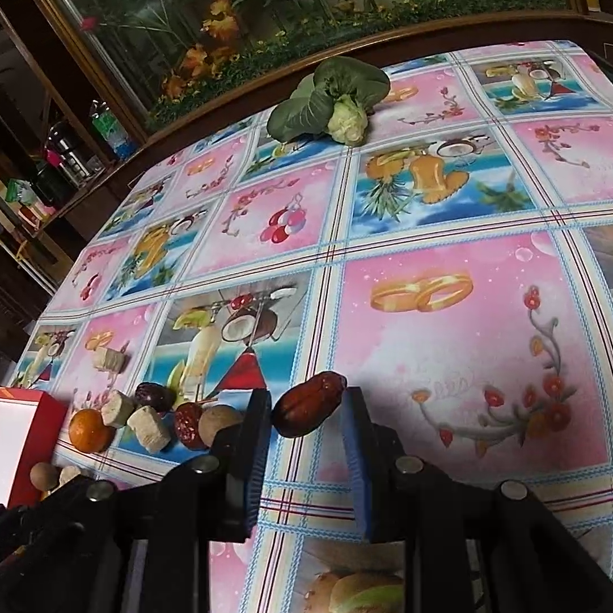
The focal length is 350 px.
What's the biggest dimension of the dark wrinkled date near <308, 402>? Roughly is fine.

3 centimeters.

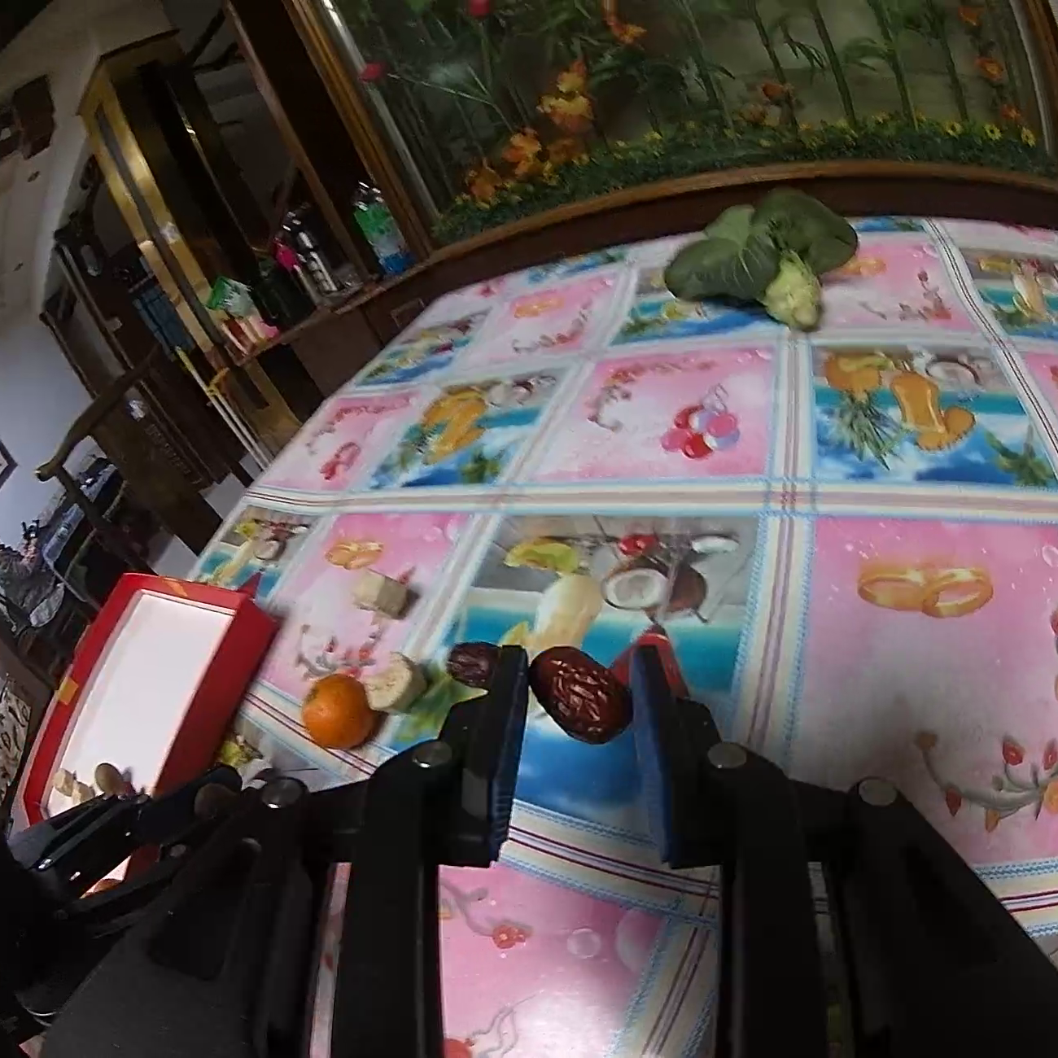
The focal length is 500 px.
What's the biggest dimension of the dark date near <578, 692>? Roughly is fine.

3 centimeters.

